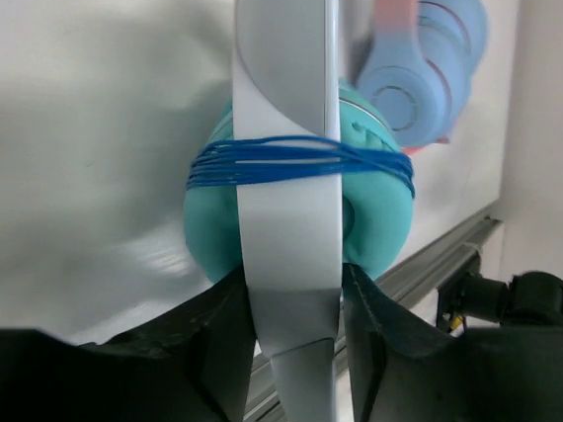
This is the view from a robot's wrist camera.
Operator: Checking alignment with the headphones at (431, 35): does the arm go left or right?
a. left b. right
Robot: b. right
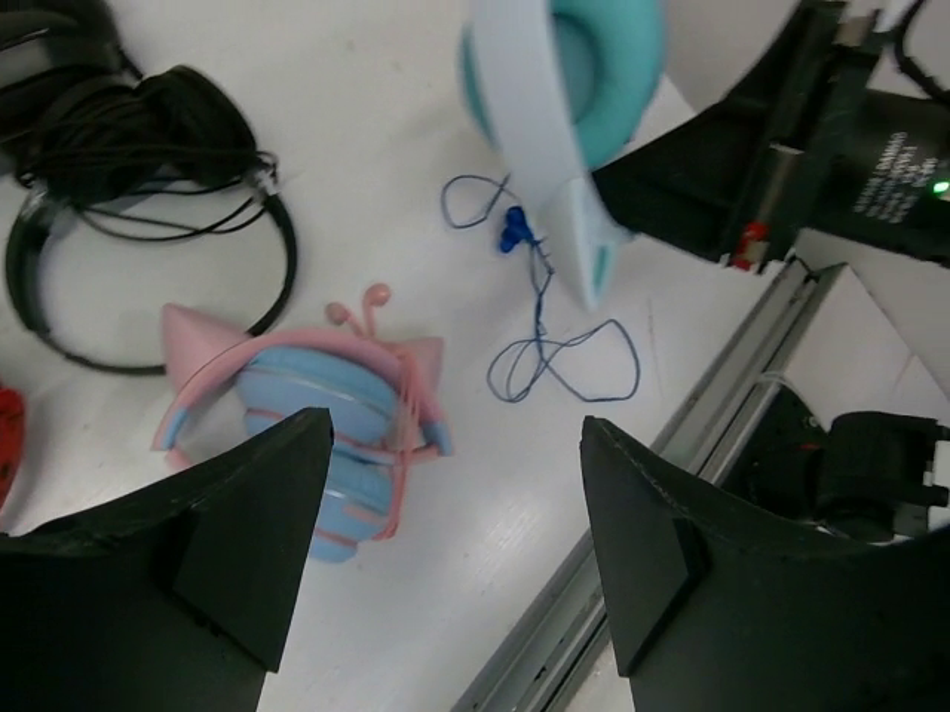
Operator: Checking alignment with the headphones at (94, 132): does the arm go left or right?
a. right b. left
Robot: b. left
